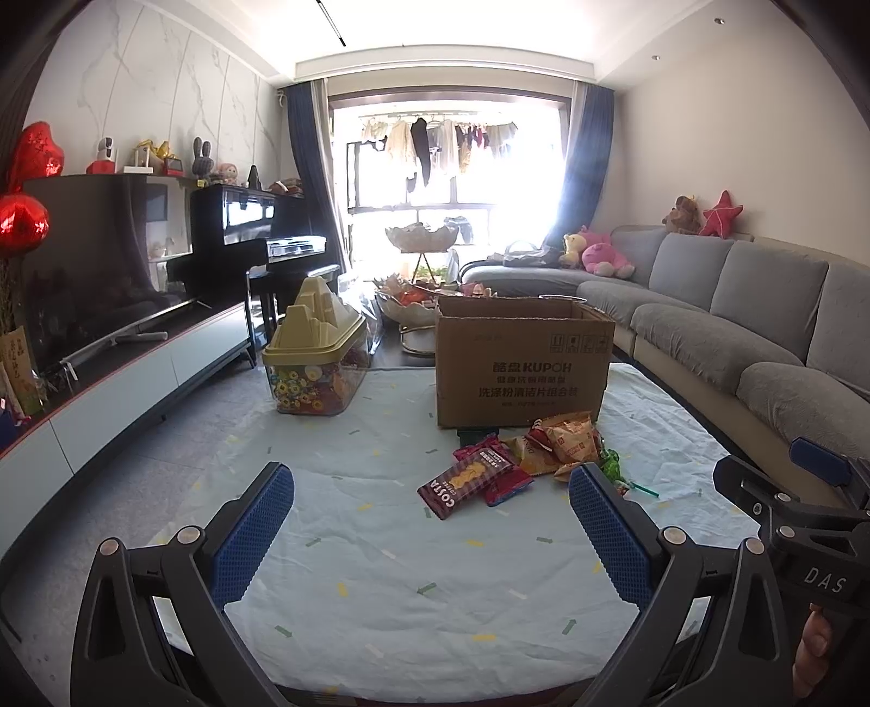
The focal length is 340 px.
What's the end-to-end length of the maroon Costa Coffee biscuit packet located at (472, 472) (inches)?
Approx. 3.5 inches.
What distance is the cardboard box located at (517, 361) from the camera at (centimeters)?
Approx. 39.7 centimeters.
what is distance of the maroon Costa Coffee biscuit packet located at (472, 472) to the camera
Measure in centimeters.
Approx. 32.0 centimeters.
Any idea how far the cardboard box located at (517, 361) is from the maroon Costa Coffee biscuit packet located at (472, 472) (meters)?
Approx. 0.150 meters.
